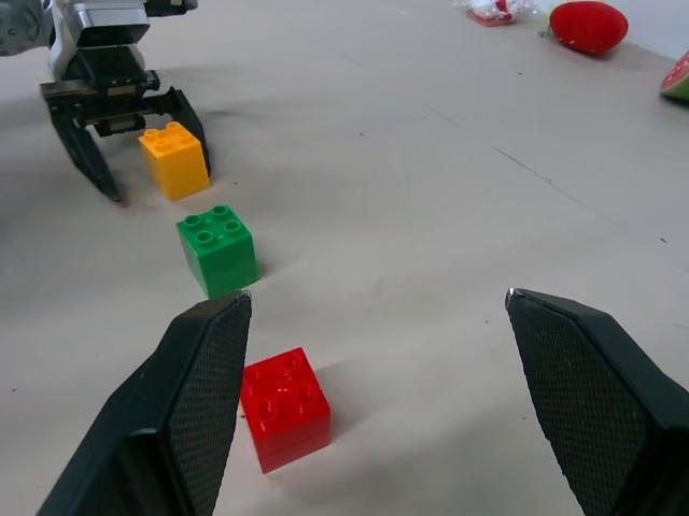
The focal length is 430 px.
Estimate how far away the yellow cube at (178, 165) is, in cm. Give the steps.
Real span ≈ 4.6 cm
Edges: (165, 129), (189, 195)
Span in pixels = √((189 - 165)² + (195 - 129)²) = 70 px
Depth = focal length · real span / span in pixels = 430 · 4.6 / 70 = 28.3 cm
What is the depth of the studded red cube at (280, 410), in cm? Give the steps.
Real span ≈ 2.8 cm
Edges: (248, 422), (323, 395)
Span in pixels = √((323 - 248)² + (422 - 395)²) = 80 px
Depth = focal length · real span / span in pixels = 430 · 2.8 / 80 = 15.1 cm
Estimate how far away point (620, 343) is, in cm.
6.9
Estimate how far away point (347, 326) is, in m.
0.22
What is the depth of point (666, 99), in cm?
46.2
